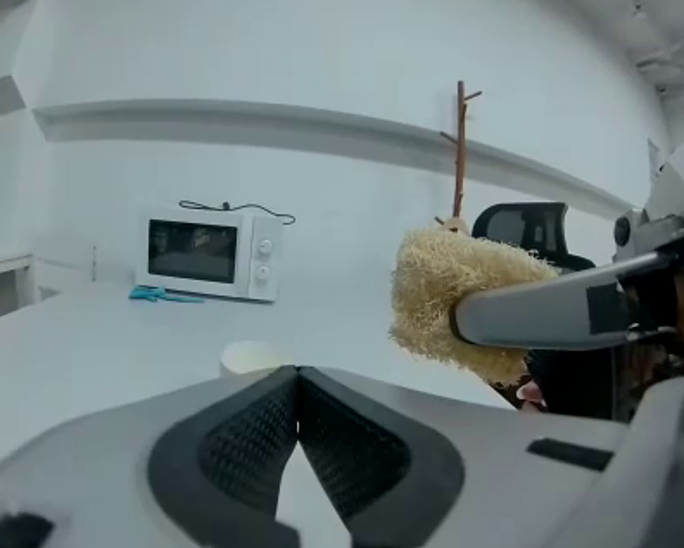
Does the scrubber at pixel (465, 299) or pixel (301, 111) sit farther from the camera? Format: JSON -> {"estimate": "pixel (301, 111)"}
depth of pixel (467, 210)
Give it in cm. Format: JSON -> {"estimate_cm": 131.0}
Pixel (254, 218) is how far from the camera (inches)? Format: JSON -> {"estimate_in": 25.5}
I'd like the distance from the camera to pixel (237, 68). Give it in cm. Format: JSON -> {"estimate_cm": 80.7}
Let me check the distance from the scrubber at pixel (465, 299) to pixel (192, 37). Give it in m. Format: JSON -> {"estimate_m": 1.359}
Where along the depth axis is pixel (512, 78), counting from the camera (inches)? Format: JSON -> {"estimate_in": 43.3}
